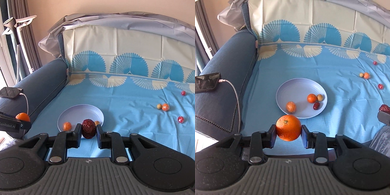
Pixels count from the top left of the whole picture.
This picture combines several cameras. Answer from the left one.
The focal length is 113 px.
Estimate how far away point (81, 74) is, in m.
0.82
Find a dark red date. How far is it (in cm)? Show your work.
Position in the image: (88, 130)
Edge pixels: (88, 118), (88, 138)
Size in pixels = 138 - 118 = 20 px
Actual size: about 2.4 cm
Depth = focal length * actual size / size in pixels = 113 * 2.4 / 20 = 13.6 cm
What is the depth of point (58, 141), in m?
0.08
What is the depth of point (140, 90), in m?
0.61
